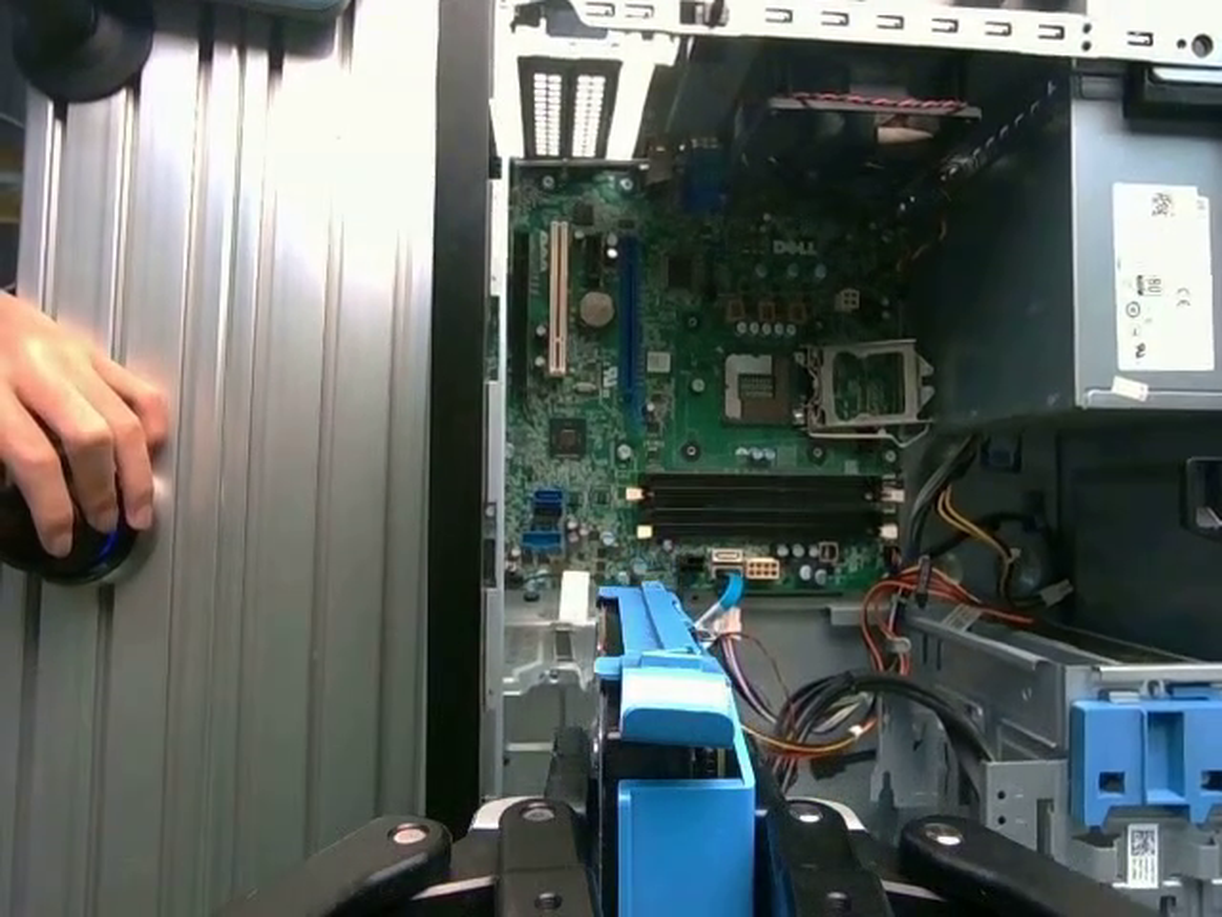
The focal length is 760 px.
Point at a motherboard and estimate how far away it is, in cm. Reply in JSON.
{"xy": [718, 392], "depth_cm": 43.8}
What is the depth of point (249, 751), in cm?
42.9
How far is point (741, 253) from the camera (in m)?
0.441
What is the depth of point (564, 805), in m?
0.112
